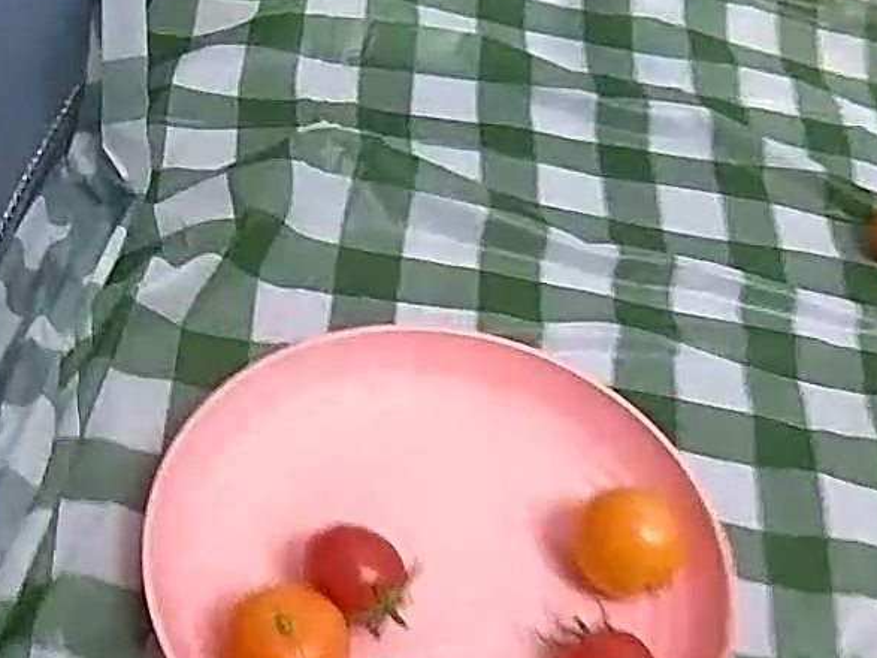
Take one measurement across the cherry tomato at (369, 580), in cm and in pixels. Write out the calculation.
Real size ≈ 3.6 cm
Edges: (316, 534), (403, 609)
Apparent size = √((403 − 316)² + (609 − 534)²) = 115 px
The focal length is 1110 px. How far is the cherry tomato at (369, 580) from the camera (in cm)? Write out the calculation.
Depth = focal length × real size ÷ apparent size = 1110 × 3.6 ÷ 115 = 34.7 cm
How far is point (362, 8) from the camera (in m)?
0.551
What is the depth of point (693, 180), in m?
0.528
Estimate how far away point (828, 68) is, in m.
0.596
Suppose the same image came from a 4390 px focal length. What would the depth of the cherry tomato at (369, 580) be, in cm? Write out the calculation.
Depth = focal length × real size ÷ apparent size = 4390 × 3.6 ÷ 115 = 137.4 cm
